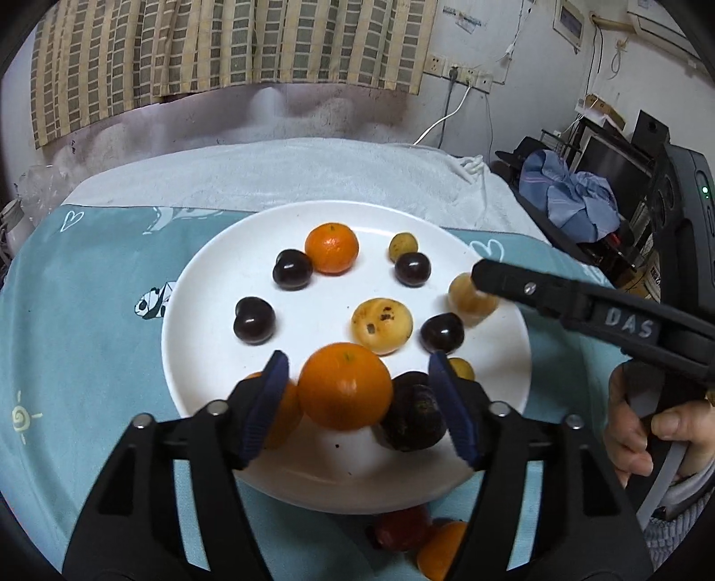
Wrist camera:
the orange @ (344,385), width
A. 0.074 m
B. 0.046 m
B
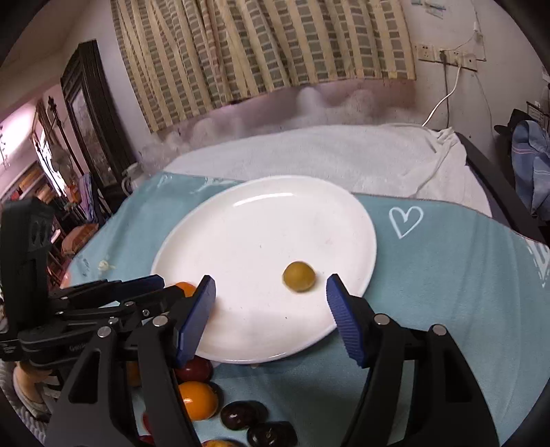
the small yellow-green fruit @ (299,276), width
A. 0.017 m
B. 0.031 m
B
